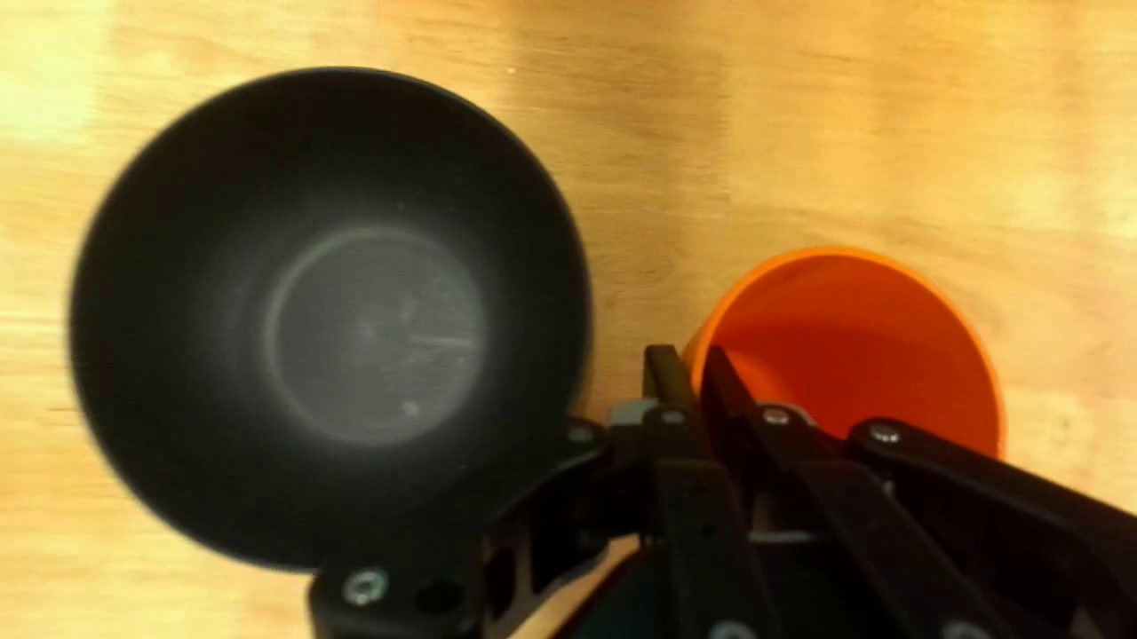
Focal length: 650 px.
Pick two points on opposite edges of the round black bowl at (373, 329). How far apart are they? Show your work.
Real size ≈ 17.2 cm
Opposite edges: (92, 428), (547, 173)
Size in pixels = √((547 - 92)² + (428 - 173)²) = 522 px
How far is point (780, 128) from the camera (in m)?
0.311
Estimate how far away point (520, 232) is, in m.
0.261
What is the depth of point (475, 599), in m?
0.085
